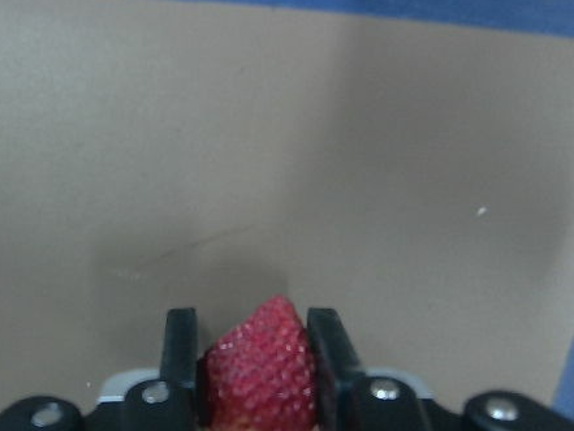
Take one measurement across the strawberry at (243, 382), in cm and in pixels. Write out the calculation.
Physical span ≈ 2.4 cm
Endpoints: (205, 384), (313, 380)
Apparent span = sqrt((313 - 205)^2 + (384 - 380)^2) = 108 px
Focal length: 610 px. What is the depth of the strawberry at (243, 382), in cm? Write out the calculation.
Distance = focal length * physical span / apparent span = 610 * 2.4 / 108 = 13.6 cm
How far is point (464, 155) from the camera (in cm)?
14.9
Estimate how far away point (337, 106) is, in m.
0.143
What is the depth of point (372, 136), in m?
0.146
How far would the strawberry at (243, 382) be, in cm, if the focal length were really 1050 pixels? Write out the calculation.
Distance = focal length * physical span / apparent span = 1050 * 2.4 / 108 = 23.3 cm
